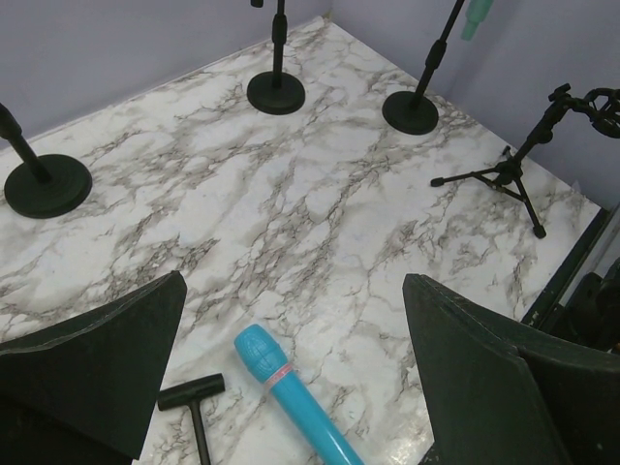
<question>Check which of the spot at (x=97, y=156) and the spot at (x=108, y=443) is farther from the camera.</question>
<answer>The spot at (x=97, y=156)</answer>
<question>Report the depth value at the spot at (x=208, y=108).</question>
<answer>67.6 cm</answer>
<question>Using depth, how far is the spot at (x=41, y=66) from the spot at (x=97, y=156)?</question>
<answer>14.0 cm</answer>
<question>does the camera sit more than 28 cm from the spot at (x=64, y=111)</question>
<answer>Yes</answer>
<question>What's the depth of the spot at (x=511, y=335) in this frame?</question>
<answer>8.4 cm</answer>
